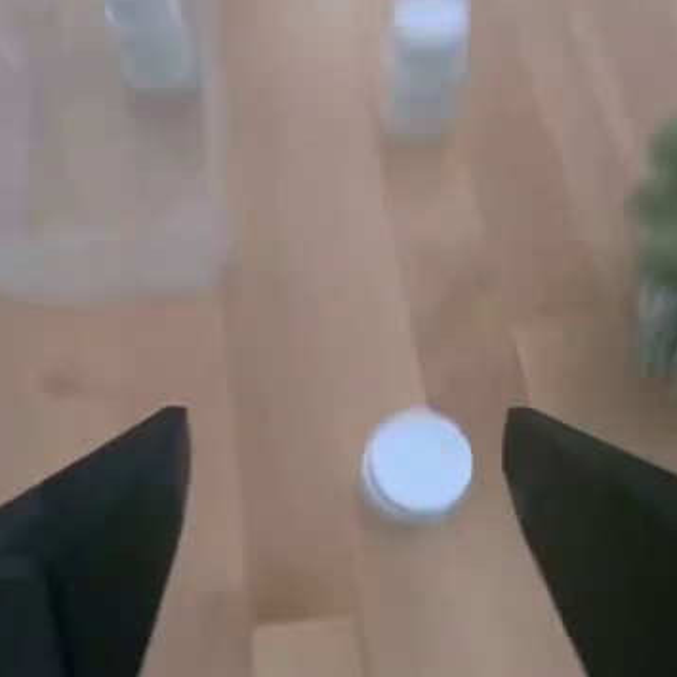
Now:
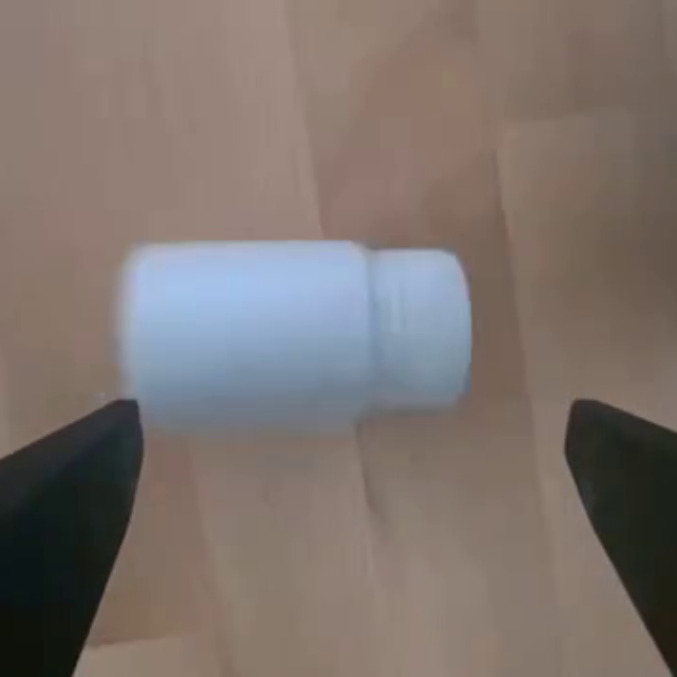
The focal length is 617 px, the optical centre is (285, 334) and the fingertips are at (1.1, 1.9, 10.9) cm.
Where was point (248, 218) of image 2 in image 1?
[381, 377]
